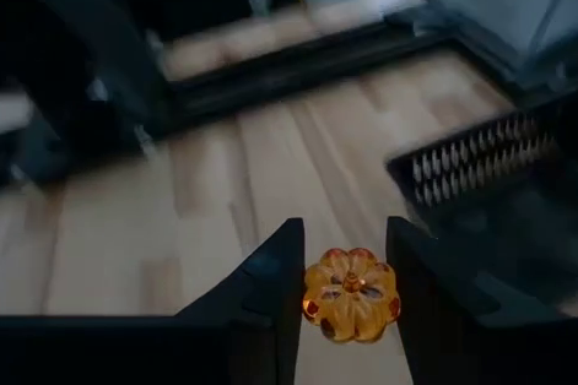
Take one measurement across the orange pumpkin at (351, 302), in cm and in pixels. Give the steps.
Real span ~ 1.9 cm
Edge pixels: (351, 250), (351, 339)
Span in pixels = 339 - 250 = 89 px
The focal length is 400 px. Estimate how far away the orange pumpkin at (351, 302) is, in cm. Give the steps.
Distance from the camera = focal length * real span / span in pixels = 400 * 1.9 / 89 = 8.5 cm
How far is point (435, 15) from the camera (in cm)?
41.5
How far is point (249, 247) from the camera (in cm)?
27.4
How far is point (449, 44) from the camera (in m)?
0.392
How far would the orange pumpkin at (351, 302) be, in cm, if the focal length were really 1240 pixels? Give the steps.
Distance from the camera = focal length * real span / span in pixels = 1240 * 1.9 / 89 = 26.5 cm
